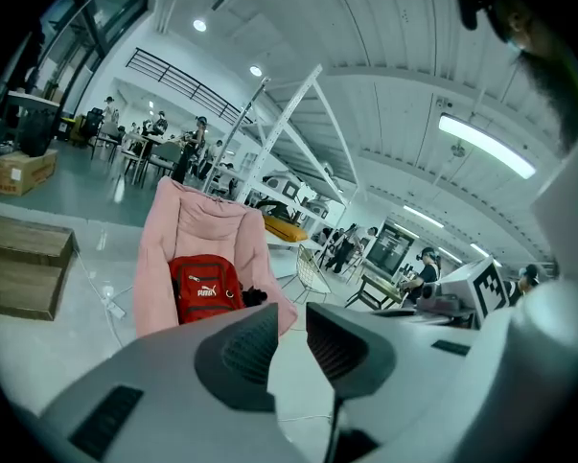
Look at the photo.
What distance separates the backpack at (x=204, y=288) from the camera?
About 52.3 cm from the camera.
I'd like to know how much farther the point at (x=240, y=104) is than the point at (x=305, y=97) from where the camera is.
Something like 364.1 cm.
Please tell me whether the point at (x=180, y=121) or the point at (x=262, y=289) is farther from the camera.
My answer is the point at (x=180, y=121).
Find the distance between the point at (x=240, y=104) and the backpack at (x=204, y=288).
Somewhere around 691.6 cm.
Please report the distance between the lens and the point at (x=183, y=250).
I'd estimate 60.9 cm.
